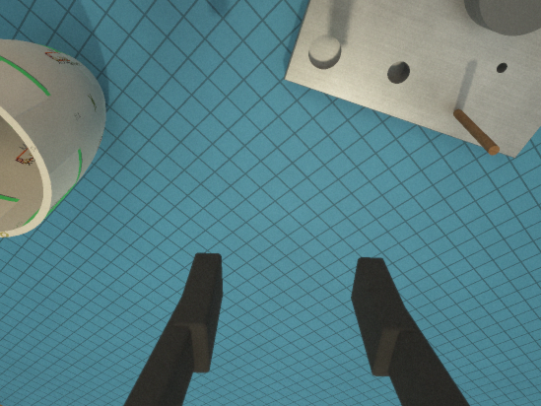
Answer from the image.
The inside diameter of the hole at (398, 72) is 1.1 cm.
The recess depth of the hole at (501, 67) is 0.6 cm.
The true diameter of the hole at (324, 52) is 1.6 cm.
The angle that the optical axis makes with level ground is 55 deg.
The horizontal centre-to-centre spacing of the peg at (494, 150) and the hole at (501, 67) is 2.8 cm.
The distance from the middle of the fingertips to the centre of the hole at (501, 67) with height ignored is 11.1 cm.
